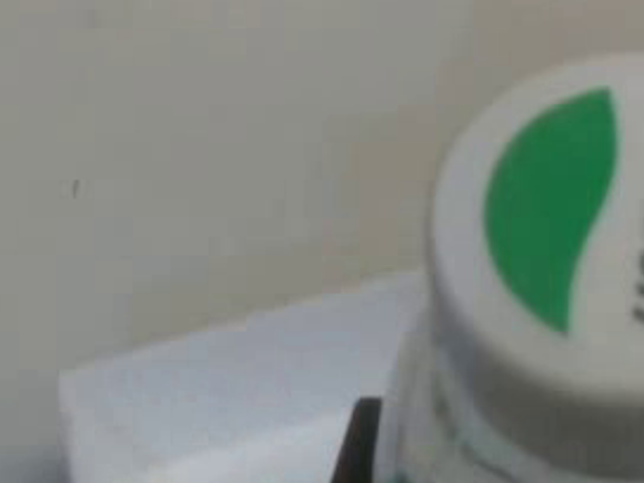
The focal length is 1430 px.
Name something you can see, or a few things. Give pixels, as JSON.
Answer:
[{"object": "white cap", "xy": [633, 228]}]

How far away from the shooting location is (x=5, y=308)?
1.695 feet

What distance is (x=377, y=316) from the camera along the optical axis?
1.405 feet

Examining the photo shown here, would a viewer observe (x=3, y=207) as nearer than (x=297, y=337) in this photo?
No

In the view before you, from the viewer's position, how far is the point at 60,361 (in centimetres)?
50.3

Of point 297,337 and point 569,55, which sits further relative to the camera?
point 569,55

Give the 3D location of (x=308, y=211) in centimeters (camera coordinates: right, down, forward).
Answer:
(-0.5, -1.1, 51.5)

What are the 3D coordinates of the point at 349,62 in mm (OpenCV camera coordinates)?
(10, -68, 543)

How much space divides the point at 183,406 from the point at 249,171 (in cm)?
11.3

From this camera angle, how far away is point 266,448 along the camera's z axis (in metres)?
0.47

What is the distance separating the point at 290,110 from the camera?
0.54 meters

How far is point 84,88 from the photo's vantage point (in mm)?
557

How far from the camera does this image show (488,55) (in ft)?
1.75

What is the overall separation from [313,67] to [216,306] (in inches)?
4.09

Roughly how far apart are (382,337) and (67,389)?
9.7 cm

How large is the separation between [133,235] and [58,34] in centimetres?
10.2

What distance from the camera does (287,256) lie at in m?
0.51
